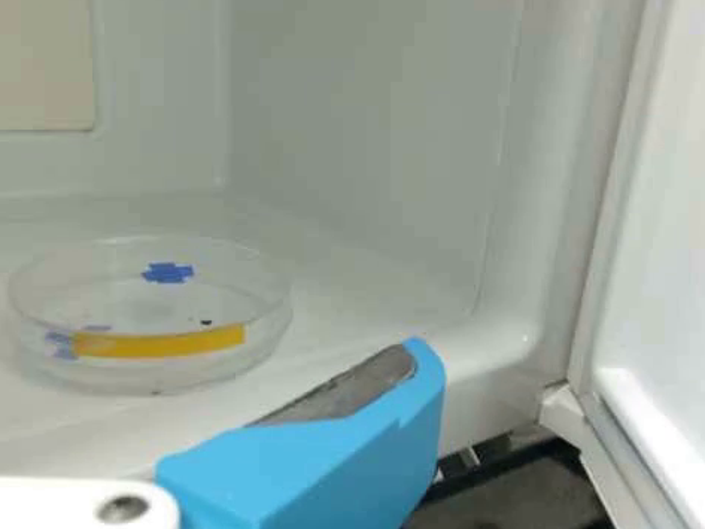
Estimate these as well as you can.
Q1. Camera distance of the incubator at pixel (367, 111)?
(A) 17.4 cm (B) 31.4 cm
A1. B

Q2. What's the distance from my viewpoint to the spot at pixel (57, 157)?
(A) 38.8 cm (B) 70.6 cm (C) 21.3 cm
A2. A

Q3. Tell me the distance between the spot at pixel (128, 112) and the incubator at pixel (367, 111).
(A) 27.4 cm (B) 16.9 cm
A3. B

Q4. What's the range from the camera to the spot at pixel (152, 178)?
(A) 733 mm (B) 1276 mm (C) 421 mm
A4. C

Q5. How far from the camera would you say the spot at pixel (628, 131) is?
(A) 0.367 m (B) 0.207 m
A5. B

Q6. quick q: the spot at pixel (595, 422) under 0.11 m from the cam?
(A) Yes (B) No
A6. B

